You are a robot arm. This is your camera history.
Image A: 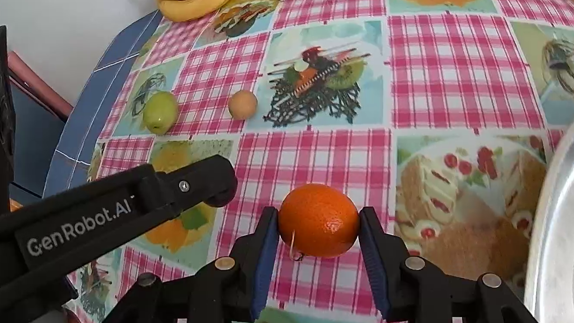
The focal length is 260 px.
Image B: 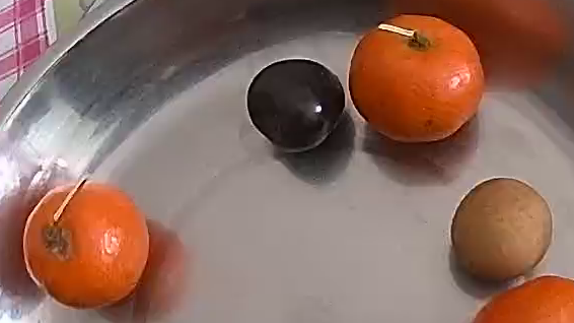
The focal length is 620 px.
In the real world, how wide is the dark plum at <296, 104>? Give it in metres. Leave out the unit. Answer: 0.027
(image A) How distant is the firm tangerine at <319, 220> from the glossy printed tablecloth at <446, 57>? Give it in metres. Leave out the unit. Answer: 0.168
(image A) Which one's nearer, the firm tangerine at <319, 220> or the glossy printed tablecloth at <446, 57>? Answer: firm tangerine
